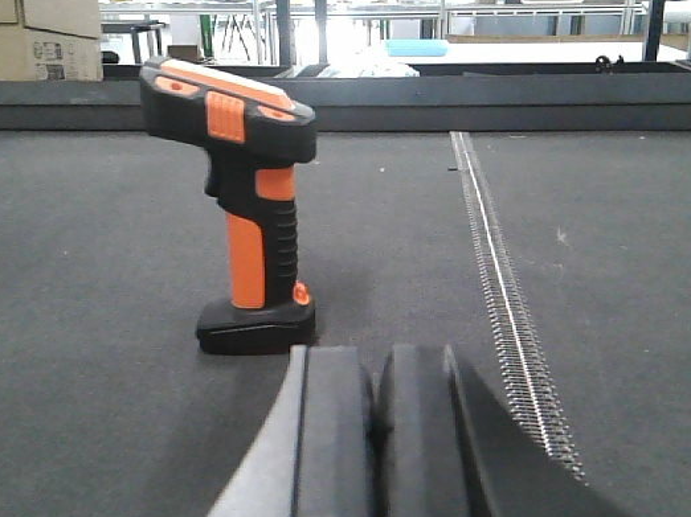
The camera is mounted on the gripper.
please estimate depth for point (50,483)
Close to 0.333m.
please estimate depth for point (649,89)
Close to 0.921m.
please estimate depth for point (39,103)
Close to 1.018m.
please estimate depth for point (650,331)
Close to 0.443m.
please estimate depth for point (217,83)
Close to 0.365m.
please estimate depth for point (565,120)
Close to 0.953m.
